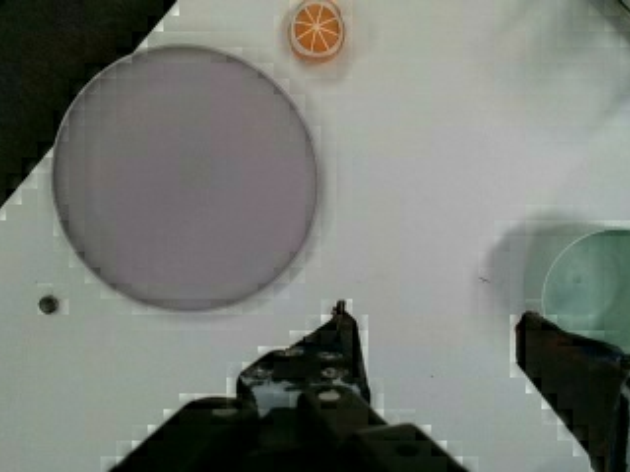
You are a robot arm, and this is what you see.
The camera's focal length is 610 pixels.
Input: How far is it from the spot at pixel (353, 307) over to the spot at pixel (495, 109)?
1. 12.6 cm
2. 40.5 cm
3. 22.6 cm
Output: 3
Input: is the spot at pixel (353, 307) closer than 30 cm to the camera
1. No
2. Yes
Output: 1
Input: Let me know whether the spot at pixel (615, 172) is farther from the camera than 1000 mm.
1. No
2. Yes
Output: 1
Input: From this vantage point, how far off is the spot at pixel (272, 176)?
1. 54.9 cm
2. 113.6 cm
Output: 1
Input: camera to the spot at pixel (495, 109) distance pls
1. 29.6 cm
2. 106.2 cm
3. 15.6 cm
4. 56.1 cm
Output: 4
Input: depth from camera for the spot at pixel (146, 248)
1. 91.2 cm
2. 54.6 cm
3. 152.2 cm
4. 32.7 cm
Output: 2
